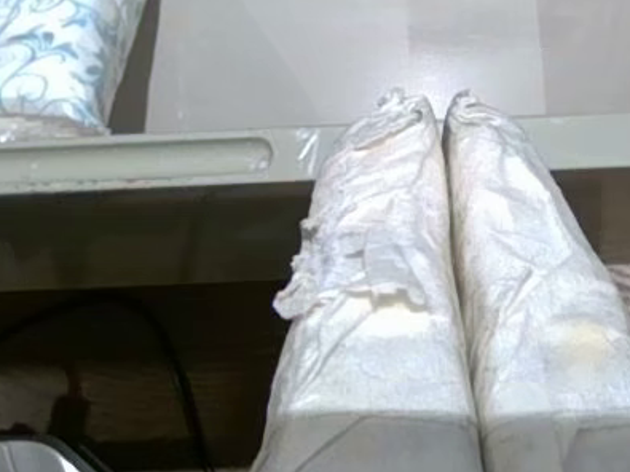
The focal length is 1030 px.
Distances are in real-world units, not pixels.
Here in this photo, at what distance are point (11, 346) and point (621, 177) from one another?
0.703m

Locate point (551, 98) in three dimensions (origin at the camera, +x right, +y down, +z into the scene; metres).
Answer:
(0.124, -0.073, 0.533)

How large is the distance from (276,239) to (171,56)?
0.592 feet

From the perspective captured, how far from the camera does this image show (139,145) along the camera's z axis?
33.7 cm

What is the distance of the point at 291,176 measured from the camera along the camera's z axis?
13.05 inches

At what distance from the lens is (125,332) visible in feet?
3.015

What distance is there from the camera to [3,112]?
40.7 centimetres

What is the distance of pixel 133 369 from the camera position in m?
0.912

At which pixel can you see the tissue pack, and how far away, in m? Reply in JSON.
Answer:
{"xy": [11, 26], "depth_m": 0.446}

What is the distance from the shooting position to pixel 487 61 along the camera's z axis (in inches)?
21.16

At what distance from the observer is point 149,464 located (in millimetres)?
895

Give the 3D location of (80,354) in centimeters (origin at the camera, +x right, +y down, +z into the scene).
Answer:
(-20.6, 10.4, 91.8)

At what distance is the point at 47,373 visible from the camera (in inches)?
36.12
